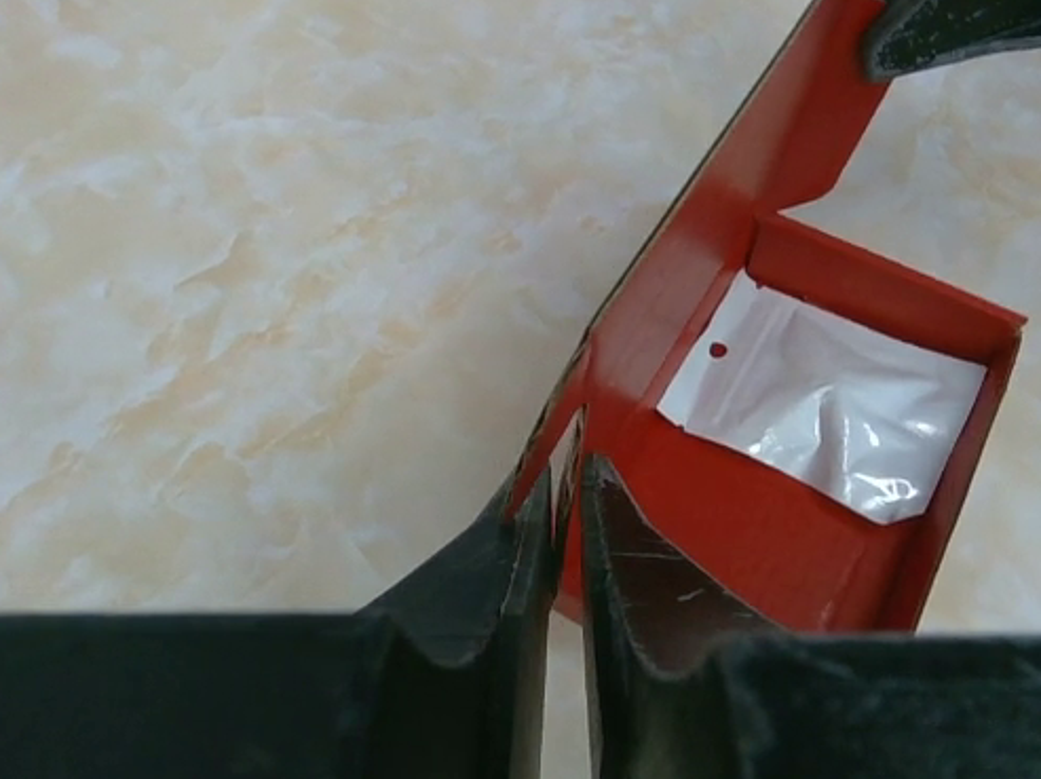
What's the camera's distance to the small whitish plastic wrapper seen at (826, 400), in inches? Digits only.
9.4
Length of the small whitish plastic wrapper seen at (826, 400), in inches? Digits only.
3.1
